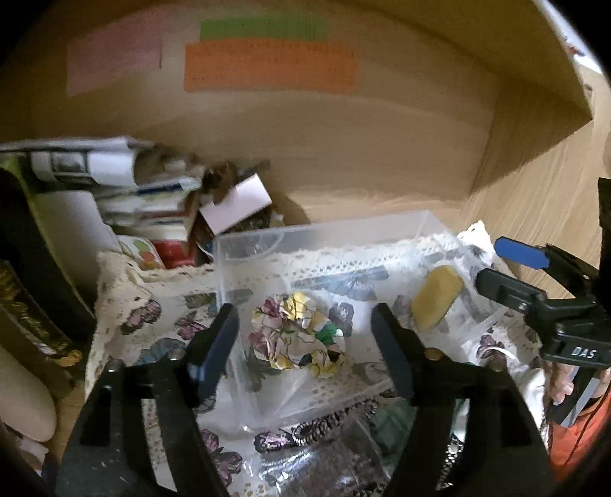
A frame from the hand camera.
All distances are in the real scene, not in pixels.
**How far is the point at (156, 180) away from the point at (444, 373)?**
Around 0.233 meters.

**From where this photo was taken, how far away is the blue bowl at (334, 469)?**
This photo doesn't show any blue bowl.

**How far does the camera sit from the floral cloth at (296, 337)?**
0.190 meters from the camera.

